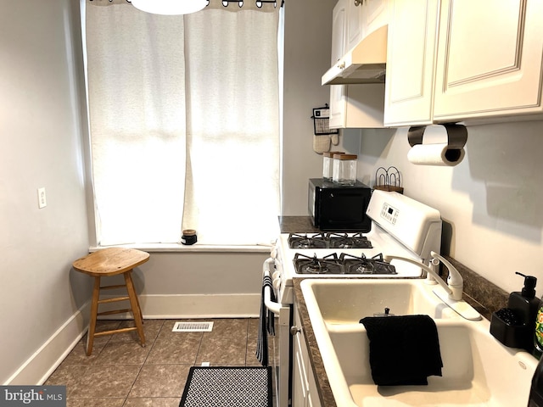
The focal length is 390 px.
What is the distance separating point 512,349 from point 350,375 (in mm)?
436

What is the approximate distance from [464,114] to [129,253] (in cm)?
249

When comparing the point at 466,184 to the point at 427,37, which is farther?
the point at 466,184

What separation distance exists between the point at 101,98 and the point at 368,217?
210 cm

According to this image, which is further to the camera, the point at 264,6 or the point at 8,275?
the point at 264,6

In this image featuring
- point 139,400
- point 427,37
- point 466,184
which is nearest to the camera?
point 427,37

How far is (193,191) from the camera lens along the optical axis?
3.06 metres

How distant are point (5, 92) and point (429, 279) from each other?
2228mm

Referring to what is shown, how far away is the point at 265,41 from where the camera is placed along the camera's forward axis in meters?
2.87

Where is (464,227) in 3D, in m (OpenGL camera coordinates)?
(0.71, -0.09, -1.42)

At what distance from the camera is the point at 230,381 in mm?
2309

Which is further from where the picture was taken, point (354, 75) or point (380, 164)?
point (380, 164)

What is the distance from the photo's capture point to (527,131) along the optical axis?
1.09 m

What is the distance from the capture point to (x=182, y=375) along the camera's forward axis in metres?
2.41

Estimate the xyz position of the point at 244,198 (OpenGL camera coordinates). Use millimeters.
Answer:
(-211, 37, -3057)

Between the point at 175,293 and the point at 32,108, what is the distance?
167cm

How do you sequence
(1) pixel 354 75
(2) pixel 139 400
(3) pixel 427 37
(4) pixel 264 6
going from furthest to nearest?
(4) pixel 264 6 > (2) pixel 139 400 > (1) pixel 354 75 > (3) pixel 427 37

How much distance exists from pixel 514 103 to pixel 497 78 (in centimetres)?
8

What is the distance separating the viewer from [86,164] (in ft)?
9.66

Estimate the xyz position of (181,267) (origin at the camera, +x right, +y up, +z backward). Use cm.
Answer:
(-72, -51, -309)

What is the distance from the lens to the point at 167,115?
2.93 m

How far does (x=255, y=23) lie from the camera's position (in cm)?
284

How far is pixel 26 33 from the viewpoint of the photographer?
2205mm
